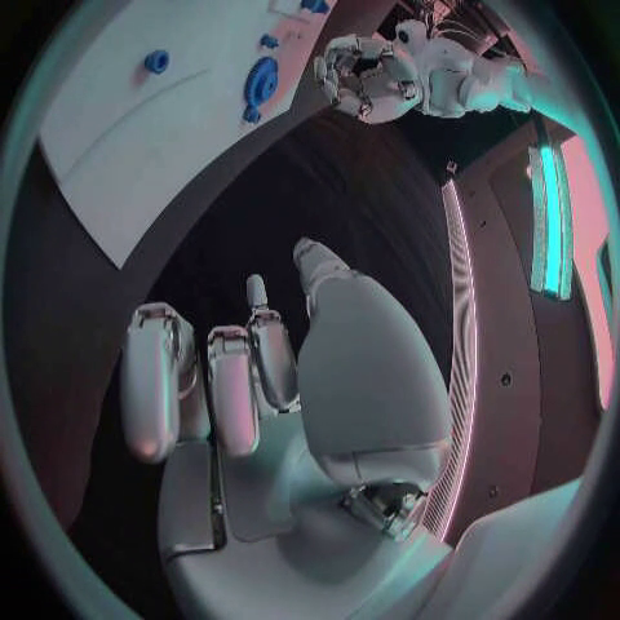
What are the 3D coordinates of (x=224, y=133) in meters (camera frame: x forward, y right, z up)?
(0.174, -0.111, 0.190)

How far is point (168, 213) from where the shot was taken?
165 millimetres

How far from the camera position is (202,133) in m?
0.138

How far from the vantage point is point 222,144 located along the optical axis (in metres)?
0.186

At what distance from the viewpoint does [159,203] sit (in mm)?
138

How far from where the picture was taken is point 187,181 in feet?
0.550

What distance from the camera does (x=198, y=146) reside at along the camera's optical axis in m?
0.146

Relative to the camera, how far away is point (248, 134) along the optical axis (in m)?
0.232

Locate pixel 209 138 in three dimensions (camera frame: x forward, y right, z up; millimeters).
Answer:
(155, -119, 168)

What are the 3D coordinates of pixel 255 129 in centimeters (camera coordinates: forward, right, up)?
(23.8, -9.1, 25.5)

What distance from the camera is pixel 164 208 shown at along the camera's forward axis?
15.2 centimetres

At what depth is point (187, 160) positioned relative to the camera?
145 mm
